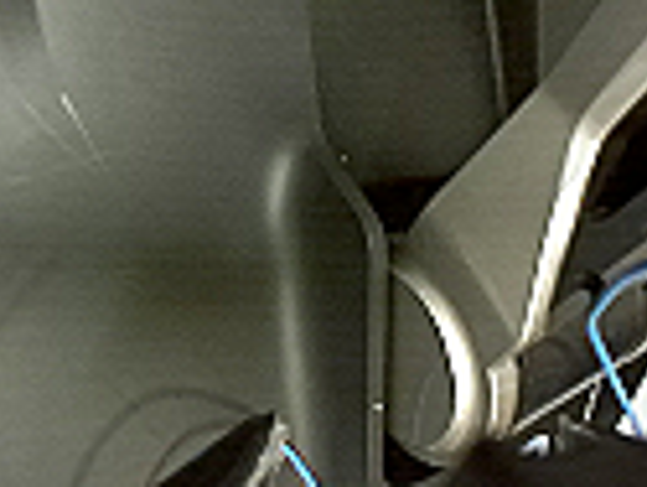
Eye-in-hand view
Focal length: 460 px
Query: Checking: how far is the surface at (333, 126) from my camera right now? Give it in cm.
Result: The depth is 28.8 cm.
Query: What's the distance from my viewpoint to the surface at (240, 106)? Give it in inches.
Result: The camera is 8.8 in from the surface at (240, 106).
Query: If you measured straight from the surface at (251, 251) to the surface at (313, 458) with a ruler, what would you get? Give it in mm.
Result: About 131 mm.
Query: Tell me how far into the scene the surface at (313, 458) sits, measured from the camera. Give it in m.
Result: 0.268 m from the camera.
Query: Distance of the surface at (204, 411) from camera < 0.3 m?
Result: Yes.
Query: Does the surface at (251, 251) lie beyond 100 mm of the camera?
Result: Yes.
